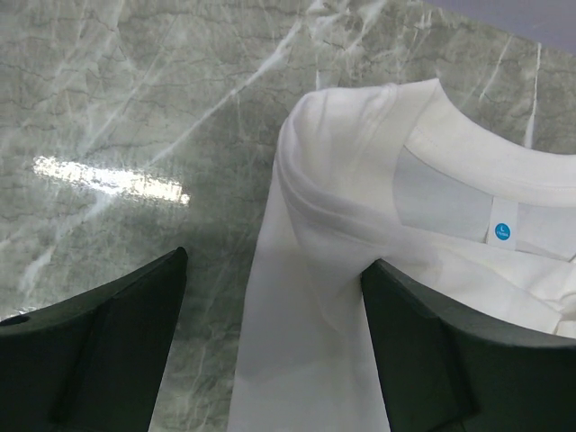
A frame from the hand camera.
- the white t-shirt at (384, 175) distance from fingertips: 6.7 centimetres.
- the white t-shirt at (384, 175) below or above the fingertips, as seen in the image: Above.
